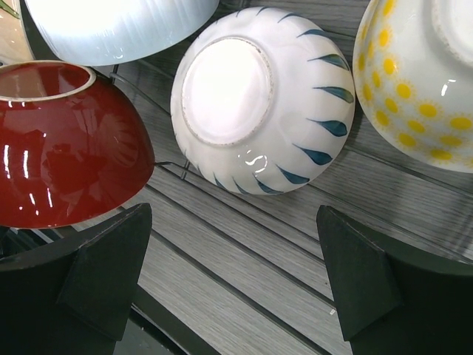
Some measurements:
How much left-right adjustment before the fingers are lined up with the red bowl at [77, 157]? (in inches) No need to be exact. Tell me briefly.
3 inches left, roughly.

Along the approach vector, what's the offset from the TCP to the red bowl at [77, 157]? (in inches) No need to be exact. Tell me briefly.
About 1 inch, forward only.

How far am I from the white ribbed bowl at [263, 96], measured at the fingertips? (in inches) No need to be exact. Answer in a sentence.
The fingertips are 2 inches from the white ribbed bowl at [263, 96].

how far is the yellow patterned bowl at [412, 55] away from the gripper tips
(in inches) No need to be exact. Answer in a sentence.
I'd put it at 4 inches.

